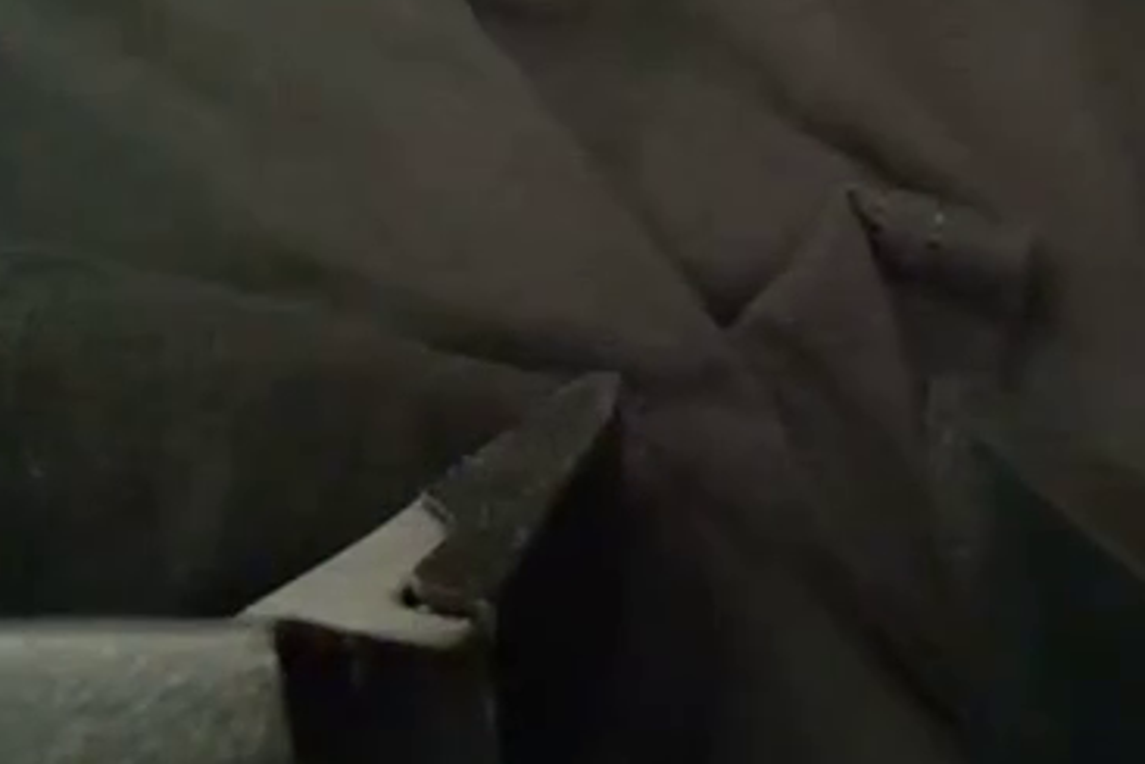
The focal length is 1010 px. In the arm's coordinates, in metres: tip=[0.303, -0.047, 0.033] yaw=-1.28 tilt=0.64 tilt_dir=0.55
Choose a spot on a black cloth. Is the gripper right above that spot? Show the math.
Black cloth: at (341, 57)
Where the gripper would land: (786, 432)
Offset right in the image ≈ -0.063 m
Offset up in the image ≈ 0.054 m
Image right, in the arm's axes = (cos(yaw), sin(yaw)) = (cos(-1.28), sin(-1.28)) = (0.287, -0.958)
Image up, in the arm's axes = (-sin(yaw), cos(yaw)) = (0.958, 0.287)
Move = offset right * image right + offset up * image up = -0.063 * (0.287, -0.958) + 0.054 * (0.958, 0.287) = (0.034, 0.076) m
Target = tip + move = (0.303, -0.047) + (0.034, 0.076) = (0.337, 0.029) m
Distance to move = sqrt(0.034^2 + 0.076^2) = 0.083 m
Lined up (within 0.02 m)? 0.083 >= 0.02, so no
